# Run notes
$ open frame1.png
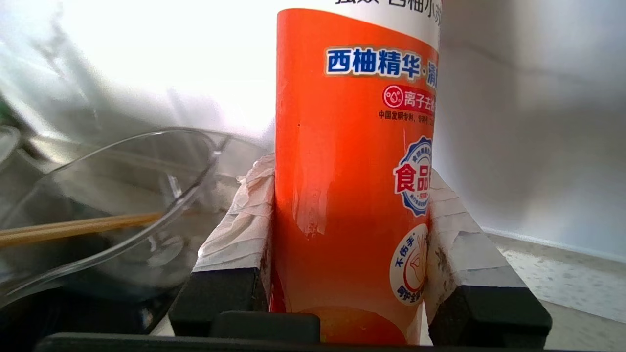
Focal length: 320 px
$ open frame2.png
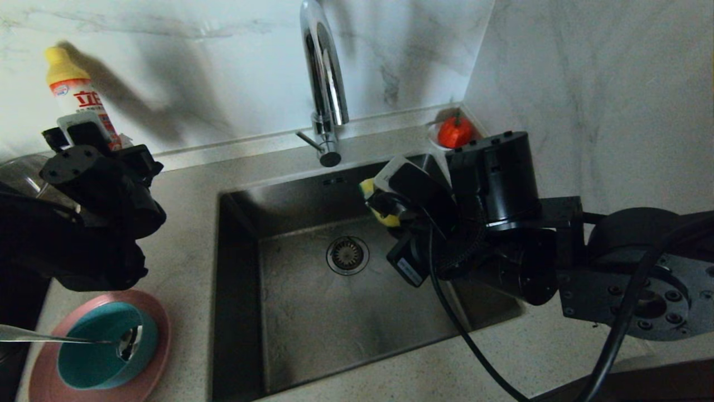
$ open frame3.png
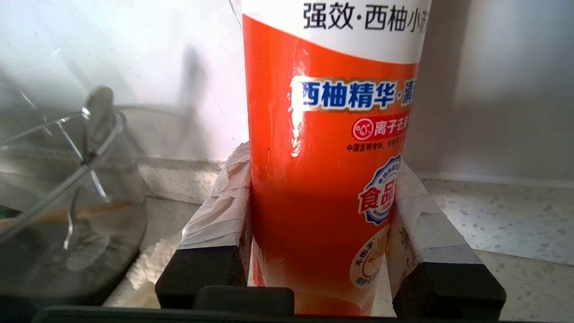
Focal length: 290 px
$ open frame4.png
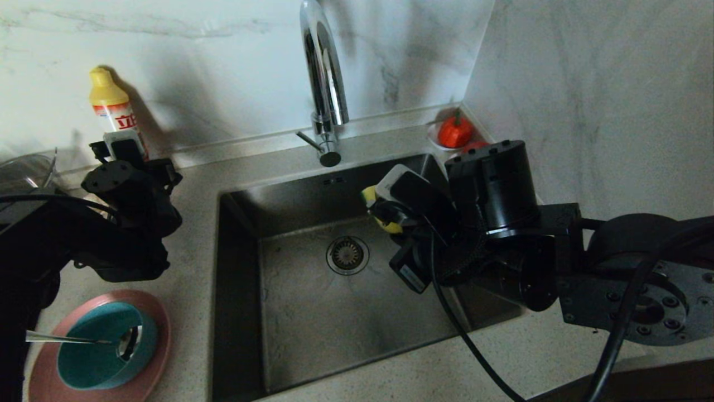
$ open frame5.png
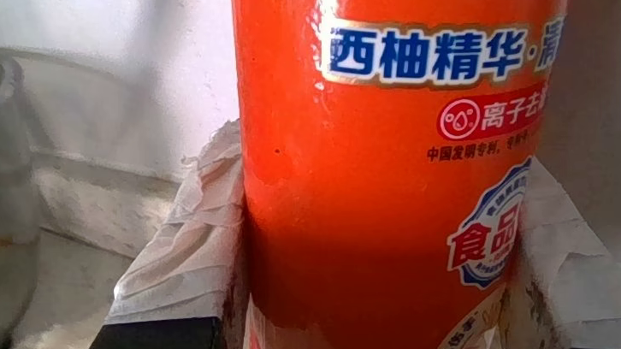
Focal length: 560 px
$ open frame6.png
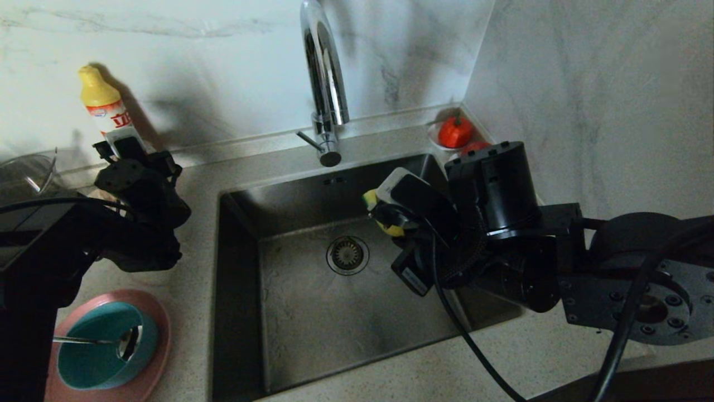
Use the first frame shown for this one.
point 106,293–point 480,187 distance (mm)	298
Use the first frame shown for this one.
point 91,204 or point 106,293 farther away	point 91,204
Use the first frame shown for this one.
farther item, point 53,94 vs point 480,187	point 53,94
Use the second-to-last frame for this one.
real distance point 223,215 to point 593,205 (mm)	93
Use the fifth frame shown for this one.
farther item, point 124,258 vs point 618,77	point 124,258
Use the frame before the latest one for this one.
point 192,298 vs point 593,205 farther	point 593,205
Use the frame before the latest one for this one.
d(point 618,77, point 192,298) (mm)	99
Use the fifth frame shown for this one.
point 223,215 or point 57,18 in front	point 223,215
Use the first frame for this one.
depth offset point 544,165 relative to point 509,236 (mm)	-38
